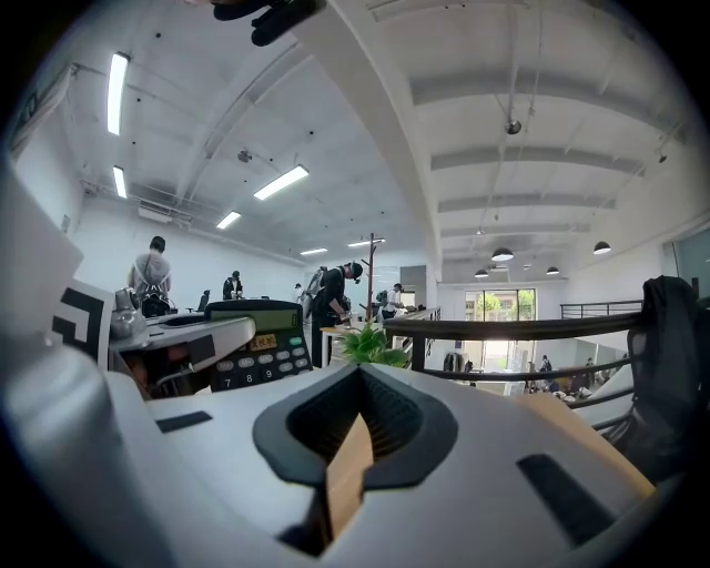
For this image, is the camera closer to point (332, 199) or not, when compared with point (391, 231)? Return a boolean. True
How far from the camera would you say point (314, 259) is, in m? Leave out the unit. 6.91
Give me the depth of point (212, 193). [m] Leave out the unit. 3.34
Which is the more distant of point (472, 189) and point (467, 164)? point (472, 189)
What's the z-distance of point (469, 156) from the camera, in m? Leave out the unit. 2.42
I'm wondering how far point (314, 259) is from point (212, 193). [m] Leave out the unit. 4.35
